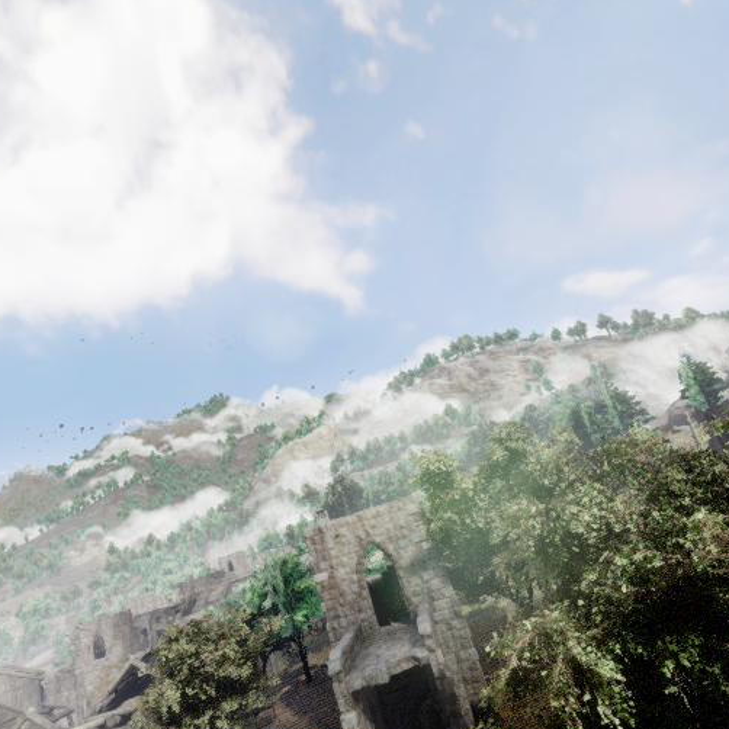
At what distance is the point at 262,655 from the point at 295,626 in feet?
18.6

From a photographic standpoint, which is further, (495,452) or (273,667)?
(273,667)

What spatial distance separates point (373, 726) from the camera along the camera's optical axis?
16.7 meters

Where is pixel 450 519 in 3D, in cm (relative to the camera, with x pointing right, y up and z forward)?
(369, -698, 2059)

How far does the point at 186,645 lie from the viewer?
64.5 ft

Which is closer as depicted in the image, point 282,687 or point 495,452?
point 495,452

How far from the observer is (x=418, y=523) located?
72.4 feet

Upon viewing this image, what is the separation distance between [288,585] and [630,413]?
4552 centimetres

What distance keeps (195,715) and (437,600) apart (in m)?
11.8

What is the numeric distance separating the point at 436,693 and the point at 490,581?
209 inches

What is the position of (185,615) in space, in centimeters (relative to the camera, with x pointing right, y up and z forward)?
(-1789, -2531, 4437)

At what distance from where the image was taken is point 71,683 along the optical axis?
5174 centimetres

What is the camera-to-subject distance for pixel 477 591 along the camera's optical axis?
2208 centimetres

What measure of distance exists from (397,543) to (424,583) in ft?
6.66

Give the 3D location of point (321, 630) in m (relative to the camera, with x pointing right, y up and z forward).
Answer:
(-5.55, -34.00, 57.43)

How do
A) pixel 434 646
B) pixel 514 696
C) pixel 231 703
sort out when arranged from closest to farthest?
1. pixel 514 696
2. pixel 434 646
3. pixel 231 703

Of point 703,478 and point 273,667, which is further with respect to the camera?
point 273,667

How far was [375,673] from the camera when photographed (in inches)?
614

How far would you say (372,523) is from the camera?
22315 mm

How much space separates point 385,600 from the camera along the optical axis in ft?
85.9

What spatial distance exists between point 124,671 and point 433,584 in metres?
27.3

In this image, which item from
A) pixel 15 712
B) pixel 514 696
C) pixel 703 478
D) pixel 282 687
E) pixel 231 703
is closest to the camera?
pixel 514 696

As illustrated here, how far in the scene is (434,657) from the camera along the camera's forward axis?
53.1 ft
